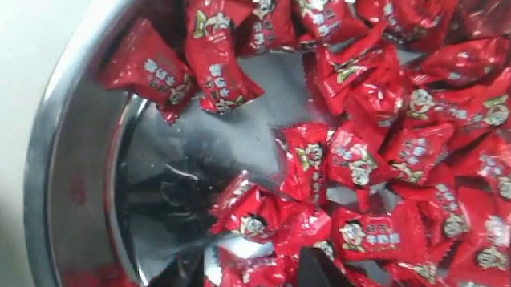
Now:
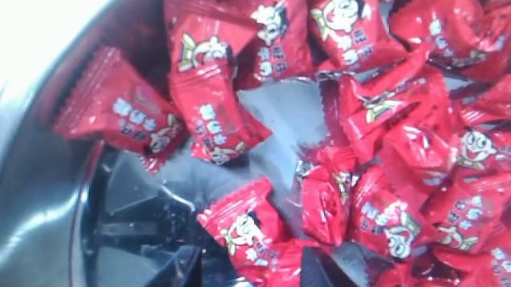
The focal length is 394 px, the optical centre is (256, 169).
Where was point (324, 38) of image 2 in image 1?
[303, 15]
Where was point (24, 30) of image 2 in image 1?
[69, 8]
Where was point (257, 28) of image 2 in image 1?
[252, 6]
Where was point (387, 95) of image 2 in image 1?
[353, 62]
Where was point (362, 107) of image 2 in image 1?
[334, 72]
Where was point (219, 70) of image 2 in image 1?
[225, 37]
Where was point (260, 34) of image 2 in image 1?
[255, 11]
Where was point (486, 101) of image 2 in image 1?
[427, 65]
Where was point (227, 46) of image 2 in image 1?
[230, 19]
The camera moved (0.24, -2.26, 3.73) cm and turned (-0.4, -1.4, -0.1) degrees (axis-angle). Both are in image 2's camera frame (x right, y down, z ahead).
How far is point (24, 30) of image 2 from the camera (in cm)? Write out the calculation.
Match in image 1: (69, 8)
Lens distortion: small
Corrected for the turn = (69, 8) rotated by (0.4, 1.4, 0.1) degrees = (80, 6)
Disparity in x = 80 - 24 = 56 px
Pixels from centre = 80 - 256 = -176 px
Depth = (focal length * move right - pixels from centre * move ahead) / disparity = (394 * 0.24 - (-176) * 3.73) / 56 = (94.56 - (-656.48)) / 56 = 751.04 / 56 = 13.4 cm
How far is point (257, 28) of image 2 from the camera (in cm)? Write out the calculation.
Match in image 1: (252, 6)
Lens distortion: small
Corrected for the turn = (252, 6) rotated by (0.4, 1.4, 0.1) degrees = (262, 3)
Disparity in y = 3 - 28 = -25 px
Pixels from centre = 3 - 169 = -166 px
Depth = (focal length * move down - pixels from centre * move ahead) / disparity = (394 * (-2.26) - (-166) * 3.73) / (-25) = (-890.44 - (-619.18)) / (-25) = -271.26 / (-25) = 10.9 cm
